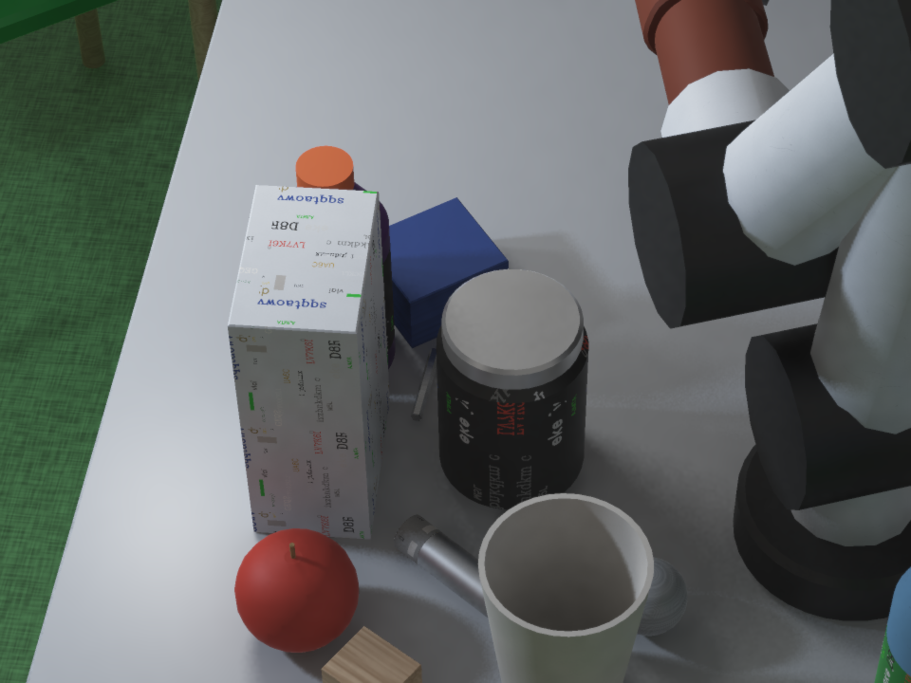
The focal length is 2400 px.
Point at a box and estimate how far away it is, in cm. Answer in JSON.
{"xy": [311, 359], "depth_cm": 115.9}
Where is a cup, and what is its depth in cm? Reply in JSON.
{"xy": [565, 588], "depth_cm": 119.2}
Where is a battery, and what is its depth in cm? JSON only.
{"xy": [441, 559], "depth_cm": 123.4}
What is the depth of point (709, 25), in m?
1.190
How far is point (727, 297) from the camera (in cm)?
108.9
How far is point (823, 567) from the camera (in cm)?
120.9
